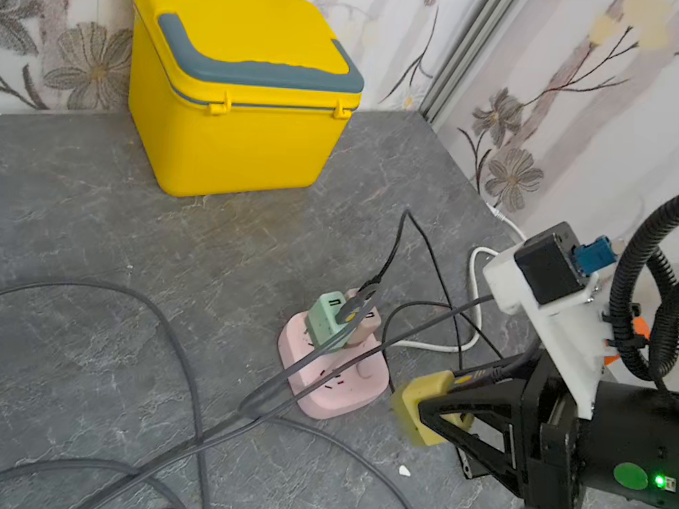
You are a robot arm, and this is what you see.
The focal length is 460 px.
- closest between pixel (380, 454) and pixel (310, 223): Pixel (380, 454)
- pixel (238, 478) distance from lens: 37.2 cm
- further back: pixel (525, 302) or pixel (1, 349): Pixel (1, 349)
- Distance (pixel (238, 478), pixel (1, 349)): 20.7 cm
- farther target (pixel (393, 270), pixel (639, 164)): Pixel (639, 164)
